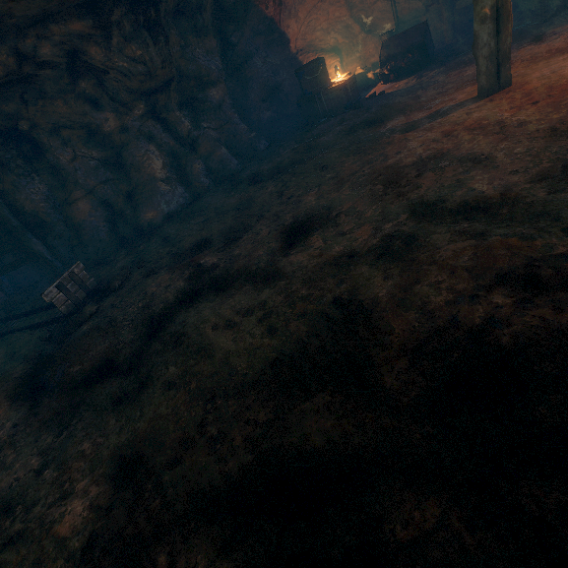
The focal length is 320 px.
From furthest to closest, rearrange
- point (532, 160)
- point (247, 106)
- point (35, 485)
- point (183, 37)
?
point (247, 106) → point (183, 37) → point (532, 160) → point (35, 485)

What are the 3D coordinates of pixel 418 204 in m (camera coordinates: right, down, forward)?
(1.87, -1.11, 4.43)

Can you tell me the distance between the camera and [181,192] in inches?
391

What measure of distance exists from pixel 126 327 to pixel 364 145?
601 cm

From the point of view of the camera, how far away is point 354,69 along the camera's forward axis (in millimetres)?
13614

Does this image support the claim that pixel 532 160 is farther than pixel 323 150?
No

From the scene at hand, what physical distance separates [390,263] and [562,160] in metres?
2.40

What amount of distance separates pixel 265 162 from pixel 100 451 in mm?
8803

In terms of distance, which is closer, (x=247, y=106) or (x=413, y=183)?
(x=413, y=183)

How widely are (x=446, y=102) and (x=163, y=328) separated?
7.71 meters

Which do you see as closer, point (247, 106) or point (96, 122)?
point (96, 122)

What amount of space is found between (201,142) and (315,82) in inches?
180

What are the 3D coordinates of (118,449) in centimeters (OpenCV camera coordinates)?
(-171, 170, 320)

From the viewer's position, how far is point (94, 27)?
7078 mm

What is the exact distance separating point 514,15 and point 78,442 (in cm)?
1596

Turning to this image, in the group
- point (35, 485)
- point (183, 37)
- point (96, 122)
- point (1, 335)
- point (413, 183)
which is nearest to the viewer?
point (35, 485)

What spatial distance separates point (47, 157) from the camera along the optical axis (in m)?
8.90

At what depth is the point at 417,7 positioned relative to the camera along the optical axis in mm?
12439

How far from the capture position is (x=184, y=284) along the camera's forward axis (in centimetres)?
537

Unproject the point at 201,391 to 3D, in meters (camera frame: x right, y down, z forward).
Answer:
(-0.88, 1.13, 3.31)

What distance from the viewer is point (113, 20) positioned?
7.20m

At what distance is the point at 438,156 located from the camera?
210 inches

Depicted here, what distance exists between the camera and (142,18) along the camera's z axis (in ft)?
25.0
